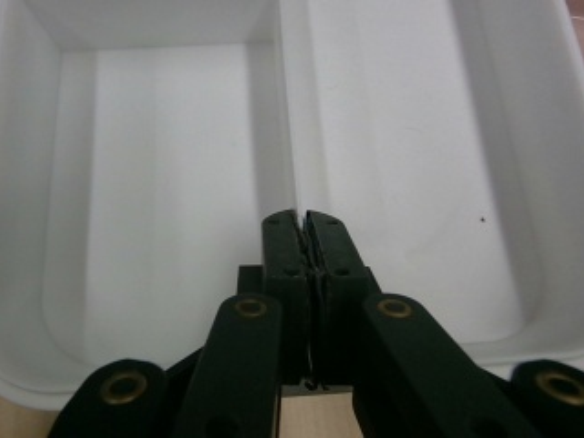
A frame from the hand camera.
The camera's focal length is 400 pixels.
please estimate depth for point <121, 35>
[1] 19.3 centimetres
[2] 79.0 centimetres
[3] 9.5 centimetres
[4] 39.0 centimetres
1
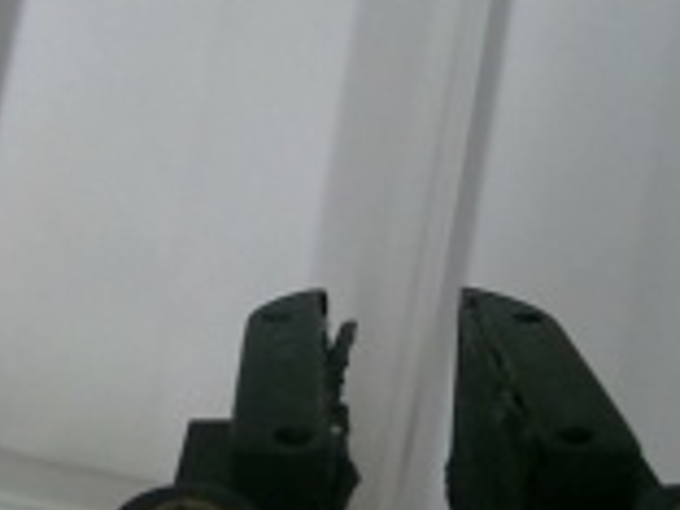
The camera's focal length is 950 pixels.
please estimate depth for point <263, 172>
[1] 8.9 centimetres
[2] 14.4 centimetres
2
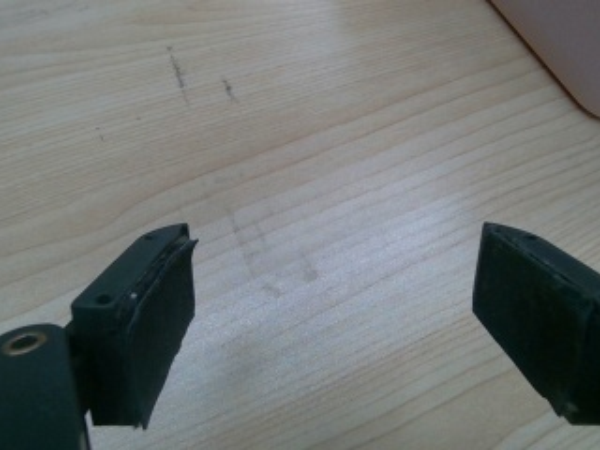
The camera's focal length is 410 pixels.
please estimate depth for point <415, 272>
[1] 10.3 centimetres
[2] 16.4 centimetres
2
